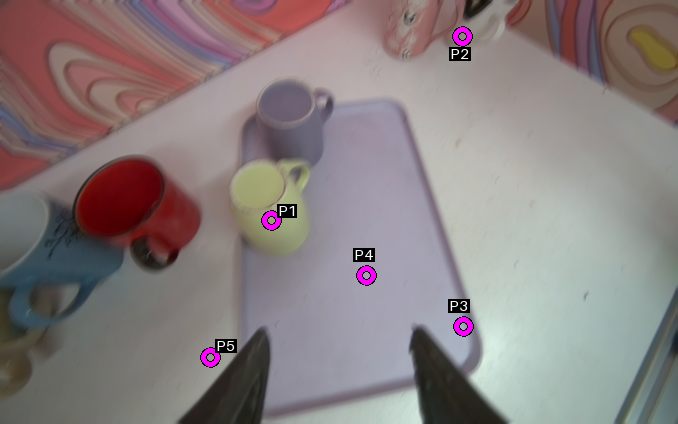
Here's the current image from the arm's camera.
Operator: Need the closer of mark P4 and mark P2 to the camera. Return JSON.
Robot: {"result": "mark P4"}
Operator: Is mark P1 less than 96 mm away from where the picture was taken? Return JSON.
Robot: {"result": false}
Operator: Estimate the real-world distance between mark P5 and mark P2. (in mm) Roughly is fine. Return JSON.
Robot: {"result_mm": 620}
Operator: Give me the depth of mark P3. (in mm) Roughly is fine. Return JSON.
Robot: {"result_mm": 281}
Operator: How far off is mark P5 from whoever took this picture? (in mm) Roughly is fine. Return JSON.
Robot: {"result_mm": 267}
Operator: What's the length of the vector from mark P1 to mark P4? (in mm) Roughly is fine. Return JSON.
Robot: {"result_mm": 140}
